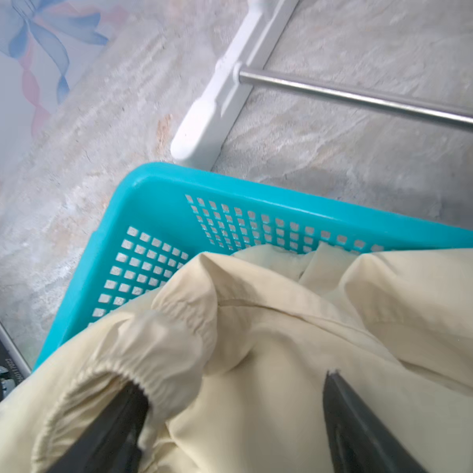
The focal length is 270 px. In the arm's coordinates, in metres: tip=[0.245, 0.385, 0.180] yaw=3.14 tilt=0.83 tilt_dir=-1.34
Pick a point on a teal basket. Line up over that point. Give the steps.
Teal basket: at (157, 188)
Where the gripper would land: (287, 358)
Error right in the picture ≈ -0.084 m
Error up in the picture ≈ 0.119 m
Picture right, in the arm's axes = (cos(yaw), sin(yaw)) = (cos(3.14), sin(3.14)) = (-1.000, 0.002)
Picture up, in the arm's axes = (-sin(yaw), cos(yaw)) = (-0.002, -1.000)
Move = error right × picture right + error up × picture up = -0.084 × (-1.000, 0.002) + 0.119 × (-0.002, -1.000) = (0.084, -0.119) m
Goal = tip + move = (0.245, 0.385) + (0.084, -0.119) = (0.329, 0.266) m
Distance to move = √(0.084² + (-0.119)²) = 0.146 m
Lined up before moving (within 0.02 m)? 0.146 ≥ 0.02, so no
